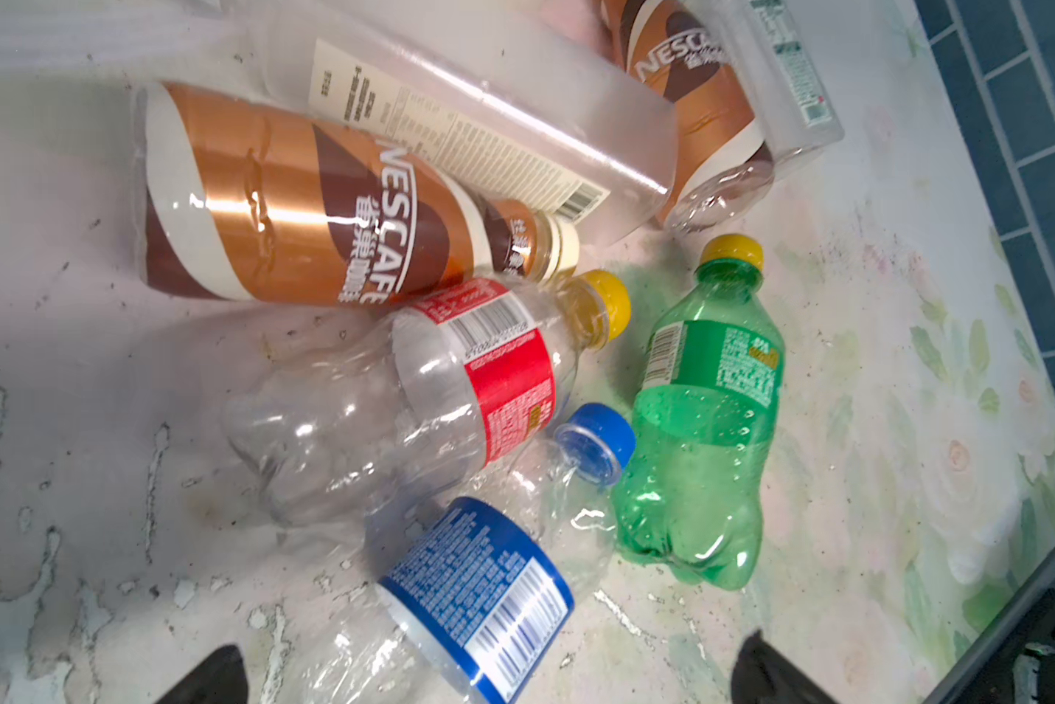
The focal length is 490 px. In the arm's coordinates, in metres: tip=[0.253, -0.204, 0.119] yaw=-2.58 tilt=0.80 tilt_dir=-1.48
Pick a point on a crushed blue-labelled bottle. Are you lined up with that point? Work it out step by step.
Crushed blue-labelled bottle: at (478, 599)
Going straight down, the gripper lands at: (385, 601)
Offset right in the picture ~ 0.024 m
Offset up in the picture ~ 0.001 m
Picture right, in the arm's axes = (cos(yaw), sin(yaw)) = (cos(-2.58), sin(-2.58)) = (-0.846, -0.533)
Picture up, in the arm's axes = (-sin(yaw), cos(yaw)) = (0.533, -0.846)
Move = offset right * picture right + offset up * picture up = 0.024 * (-0.846, -0.533) + 0.001 * (0.533, -0.846) = (-0.020, -0.014) m
New position = tip + move = (0.253, -0.204) + (-0.020, -0.014) = (0.233, -0.218) m
Distance to move = sqrt((-0.020)**2 + (-0.014)**2) = 0.024 m
Lined up (within 0.02 m)? 0.024 >= 0.02, so no
